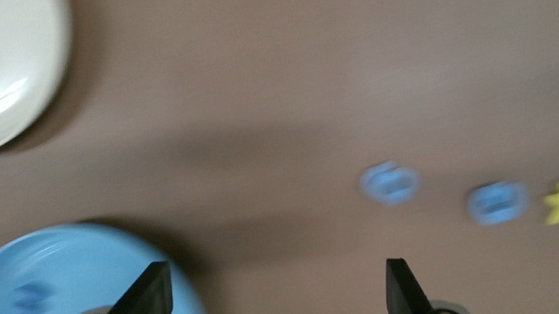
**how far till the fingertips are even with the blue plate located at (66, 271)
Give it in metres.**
0.099 m or so.

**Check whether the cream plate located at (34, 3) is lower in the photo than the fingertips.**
No.

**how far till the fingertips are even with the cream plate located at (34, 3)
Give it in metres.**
0.121 m or so.

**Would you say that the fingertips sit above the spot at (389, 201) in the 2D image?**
No.

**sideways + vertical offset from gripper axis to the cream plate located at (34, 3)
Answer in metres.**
Move 0.186 m left and 0.141 m up.

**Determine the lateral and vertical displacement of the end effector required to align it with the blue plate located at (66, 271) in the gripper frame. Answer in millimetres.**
Move the gripper 164 mm left and 55 mm down.

